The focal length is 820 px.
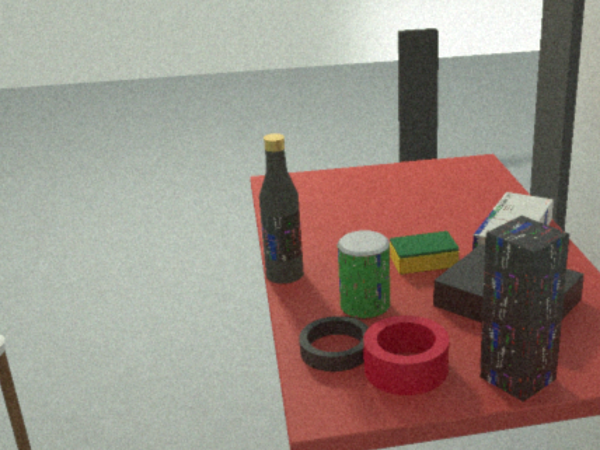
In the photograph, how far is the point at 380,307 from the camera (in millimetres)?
1175

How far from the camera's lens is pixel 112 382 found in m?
2.492

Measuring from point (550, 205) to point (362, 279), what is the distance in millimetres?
440

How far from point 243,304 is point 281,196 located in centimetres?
164.3

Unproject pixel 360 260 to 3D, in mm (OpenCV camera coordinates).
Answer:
(85, 49, 1135)

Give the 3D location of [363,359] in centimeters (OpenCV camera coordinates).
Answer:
(8.5, 17.8, 108.5)

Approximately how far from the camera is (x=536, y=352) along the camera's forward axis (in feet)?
3.176

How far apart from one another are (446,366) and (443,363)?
0.014 m

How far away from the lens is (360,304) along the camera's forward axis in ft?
3.829

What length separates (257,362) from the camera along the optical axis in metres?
2.525

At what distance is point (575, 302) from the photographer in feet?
3.827

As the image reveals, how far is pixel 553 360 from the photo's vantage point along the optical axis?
100.1 centimetres

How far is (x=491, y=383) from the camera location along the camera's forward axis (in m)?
1.024

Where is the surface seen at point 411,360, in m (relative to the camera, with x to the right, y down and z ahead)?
(0.137, 0.167, 1.002)

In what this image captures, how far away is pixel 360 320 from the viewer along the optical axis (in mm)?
1180
